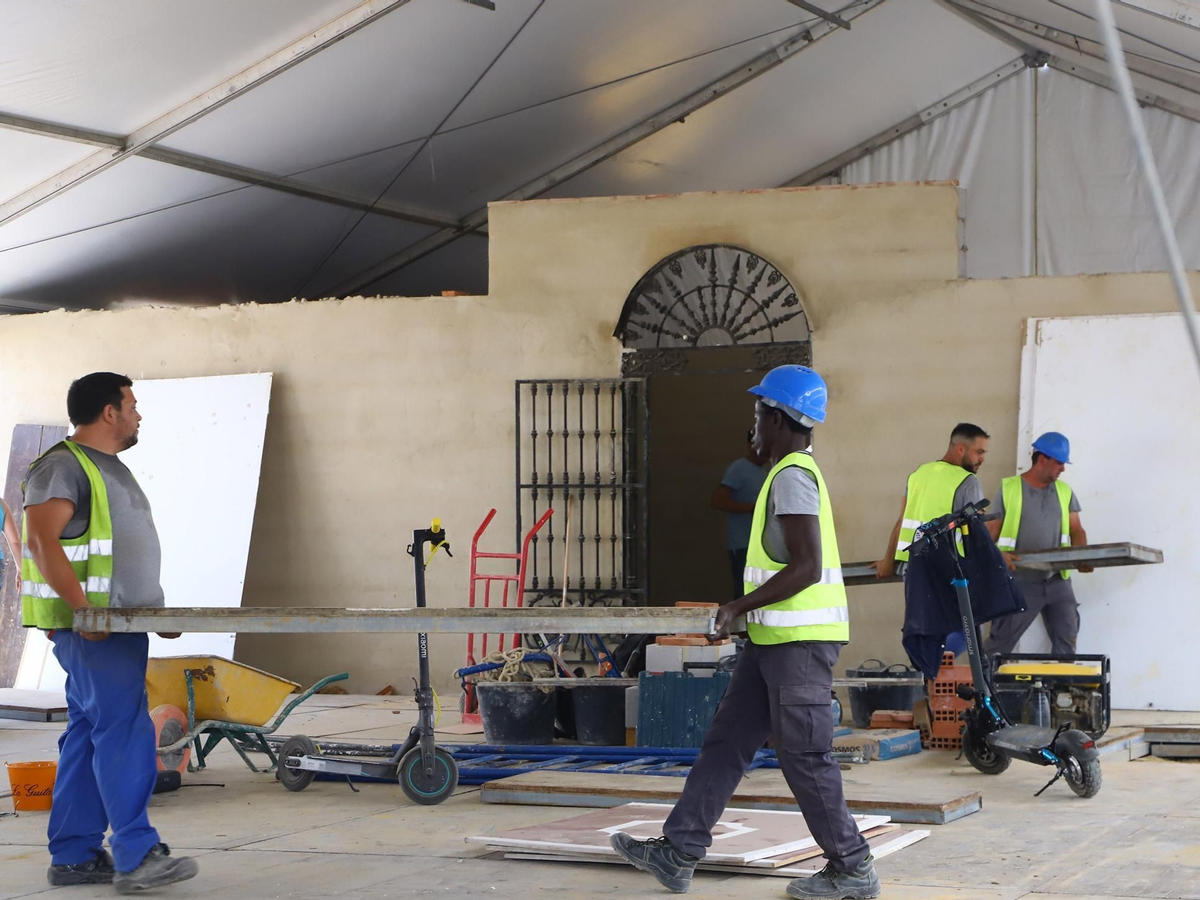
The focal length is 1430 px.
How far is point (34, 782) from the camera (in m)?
6.102
